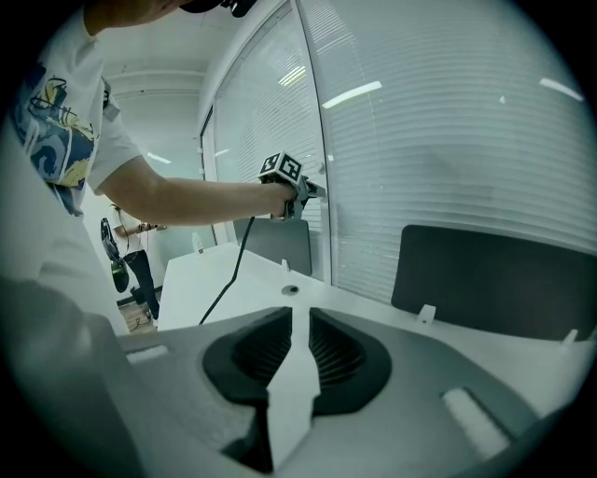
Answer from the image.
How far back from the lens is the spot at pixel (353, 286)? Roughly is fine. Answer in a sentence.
The spot at pixel (353, 286) lies at roughly 45 cm from the camera.
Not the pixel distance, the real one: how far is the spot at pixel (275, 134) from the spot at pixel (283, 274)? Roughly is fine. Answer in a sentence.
The Euclidean distance from the spot at pixel (275, 134) to the spot at pixel (283, 274) measures 63 cm.
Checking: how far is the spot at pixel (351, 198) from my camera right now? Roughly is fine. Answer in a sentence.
The spot at pixel (351, 198) appears at a camera distance of 40 cm.
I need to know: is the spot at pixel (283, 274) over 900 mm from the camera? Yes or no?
No
